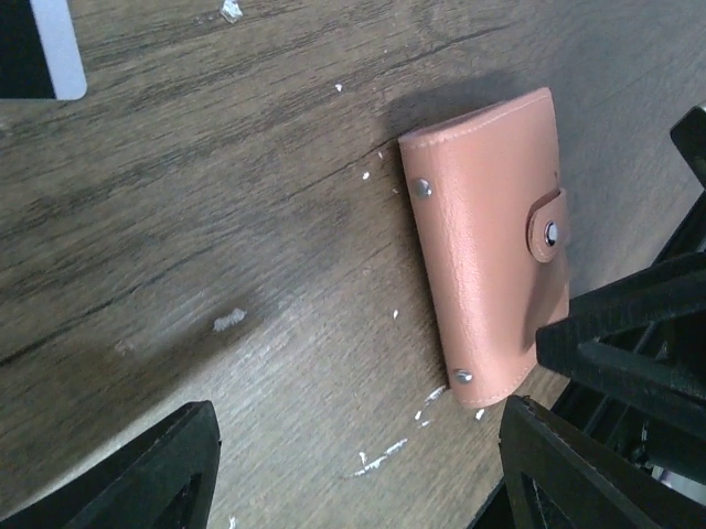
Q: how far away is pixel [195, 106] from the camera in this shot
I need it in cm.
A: Roughly 10 cm
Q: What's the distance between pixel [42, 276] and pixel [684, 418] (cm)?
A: Roughly 18 cm
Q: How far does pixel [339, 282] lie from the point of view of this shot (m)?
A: Roughly 0.14 m
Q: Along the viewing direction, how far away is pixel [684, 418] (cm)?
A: Roughly 14 cm
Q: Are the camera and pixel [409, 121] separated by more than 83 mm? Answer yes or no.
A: Yes
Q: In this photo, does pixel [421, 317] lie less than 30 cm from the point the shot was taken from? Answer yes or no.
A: Yes
